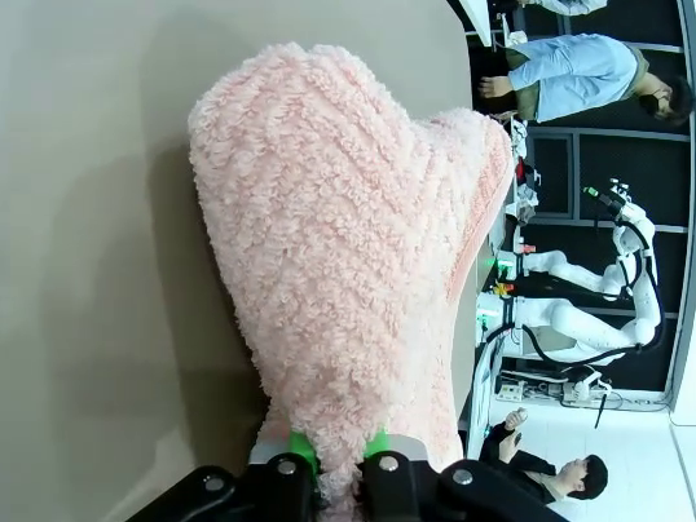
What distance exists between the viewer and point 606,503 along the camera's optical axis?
293.3cm

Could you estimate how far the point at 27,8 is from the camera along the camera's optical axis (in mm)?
82

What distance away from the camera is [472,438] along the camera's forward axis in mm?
1772

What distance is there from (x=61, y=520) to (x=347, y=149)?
12.6 centimetres

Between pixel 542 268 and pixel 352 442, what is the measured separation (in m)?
2.60

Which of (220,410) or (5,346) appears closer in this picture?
(5,346)

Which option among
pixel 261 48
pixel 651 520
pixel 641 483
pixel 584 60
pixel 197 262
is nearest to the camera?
pixel 197 262

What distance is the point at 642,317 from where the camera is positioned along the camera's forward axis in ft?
4.90

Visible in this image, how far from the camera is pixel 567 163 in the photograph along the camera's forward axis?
13.331 ft

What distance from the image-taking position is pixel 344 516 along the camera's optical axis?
0.11 m

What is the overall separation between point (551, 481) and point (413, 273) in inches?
103.91

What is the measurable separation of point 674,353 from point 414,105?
4894 millimetres

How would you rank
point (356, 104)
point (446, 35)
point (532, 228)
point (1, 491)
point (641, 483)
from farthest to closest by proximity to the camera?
point (532, 228) → point (641, 483) → point (446, 35) → point (356, 104) → point (1, 491)

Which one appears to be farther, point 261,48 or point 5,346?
point 261,48

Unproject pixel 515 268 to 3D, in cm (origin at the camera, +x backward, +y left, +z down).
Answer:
(-243.2, -90.6, 3.3)

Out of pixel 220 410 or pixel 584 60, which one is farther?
pixel 584 60

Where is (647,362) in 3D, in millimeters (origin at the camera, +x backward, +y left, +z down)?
(-4048, -3071, 999)

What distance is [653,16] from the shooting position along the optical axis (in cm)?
334.4

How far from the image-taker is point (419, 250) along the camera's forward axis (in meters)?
0.13

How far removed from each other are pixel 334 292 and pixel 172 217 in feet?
0.19

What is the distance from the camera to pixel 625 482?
3.10 m

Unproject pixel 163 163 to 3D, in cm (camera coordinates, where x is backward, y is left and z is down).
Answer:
(-13.2, 5.5, -3.0)

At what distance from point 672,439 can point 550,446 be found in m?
1.24
